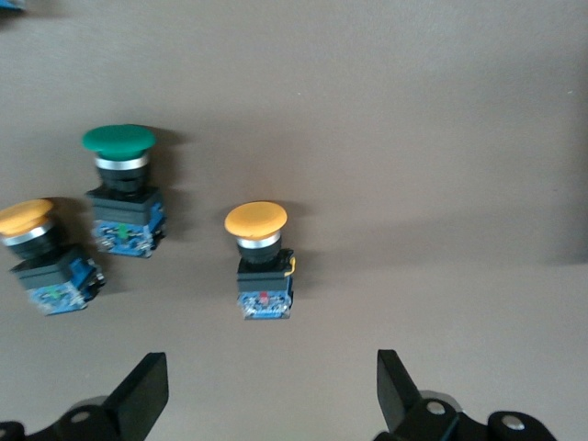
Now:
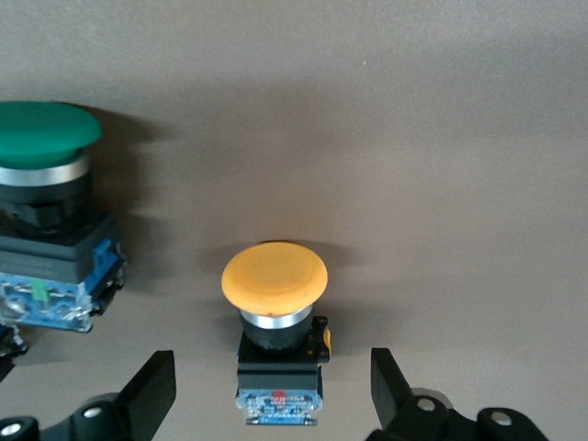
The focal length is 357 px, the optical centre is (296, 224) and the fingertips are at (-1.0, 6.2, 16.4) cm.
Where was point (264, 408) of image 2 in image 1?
[255, 306]
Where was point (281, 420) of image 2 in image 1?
[266, 315]
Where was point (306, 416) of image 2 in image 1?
[282, 312]
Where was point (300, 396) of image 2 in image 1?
[277, 296]
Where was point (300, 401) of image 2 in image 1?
[277, 300]
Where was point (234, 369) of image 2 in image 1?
[236, 281]
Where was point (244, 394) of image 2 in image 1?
[242, 296]
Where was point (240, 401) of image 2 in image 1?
[240, 301]
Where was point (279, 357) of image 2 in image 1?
[262, 269]
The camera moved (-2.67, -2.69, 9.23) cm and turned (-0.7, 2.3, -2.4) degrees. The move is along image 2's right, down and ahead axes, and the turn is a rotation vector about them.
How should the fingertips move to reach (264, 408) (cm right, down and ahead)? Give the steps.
Same point in image 1: (255, 306)
Lens distortion: small
Corrected for the turn = (255, 306) rotated by (0.7, -2.3, 2.4) degrees = (237, 300)
Parallax in y = 300 - 408 = -108 px
Pixels from centre = 300 - 224 = 76 px
Depth = (focal length · move down - pixels from centre · move ahead) / parallax = (357 · (-2.69) - 76 · 9.23) / (-108) = (-960.33 - 701.48) / (-108) = -1661.81 / (-108) = 15.4 cm
Right of the camera = (x - centre x) · depth / focal length = (264 - 296) · 15.4 / 357 = -1.4 cm
Down from the camera = (y - centre y) · depth / focal length = (408 - 224) · 15.4 / 357 = 7.9 cm
From the fingertips = (right, down, depth) - fingertips = (-1.4, 7.9, 15.4) - (-1.0, 6.2, 16.4) = (-0.4, 1.7, -1.0) cm
Between the fingers? maybe
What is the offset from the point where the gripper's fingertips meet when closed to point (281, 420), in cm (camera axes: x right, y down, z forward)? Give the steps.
Same point in image 1: (266, 315)
Lens distortion: small
Corrected for the turn = (266, 315) rotated by (0.7, -2.3, 2.4) degrees = (248, 309)
Parallax in y = 309 - 420 = -111 px
Pixels from centre = 309 - 224 = 85 px
Depth = (focal length · move down - pixels from centre · move ahead) / parallax = (357 · (-2.69) - 85 · 9.23) / (-111) = (-960.33 - 784.55) / (-111) = -1744.88 / (-111) = 15.7 cm
Right of the camera = (x - centre x) · depth / focal length = (281 - 296) · 15.7 / 357 = -0.7 cm
Down from the camera = (y - centre y) · depth / focal length = (420 - 224) · 15.7 / 357 = 8.6 cm
From the fingertips = (right, down, depth) - fingertips = (-0.7, 8.6, 15.7) - (-1.0, 6.2, 16.4) = (0.3, 2.4, -0.7) cm
Between the fingers? no
